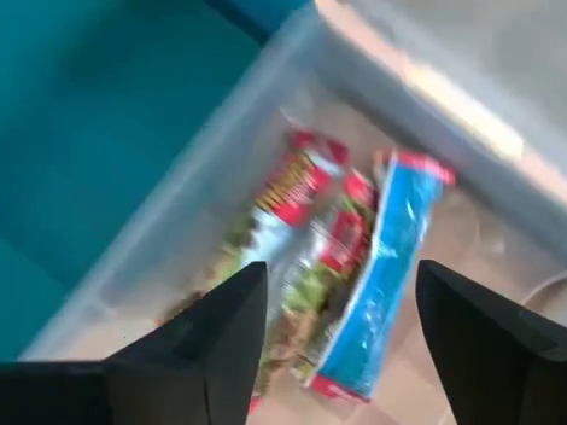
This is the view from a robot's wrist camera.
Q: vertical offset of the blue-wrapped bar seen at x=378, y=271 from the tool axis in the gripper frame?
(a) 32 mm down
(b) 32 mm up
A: a
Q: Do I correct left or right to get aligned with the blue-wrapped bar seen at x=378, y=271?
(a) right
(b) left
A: a
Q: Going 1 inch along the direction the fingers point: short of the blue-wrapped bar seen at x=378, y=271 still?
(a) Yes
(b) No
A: a
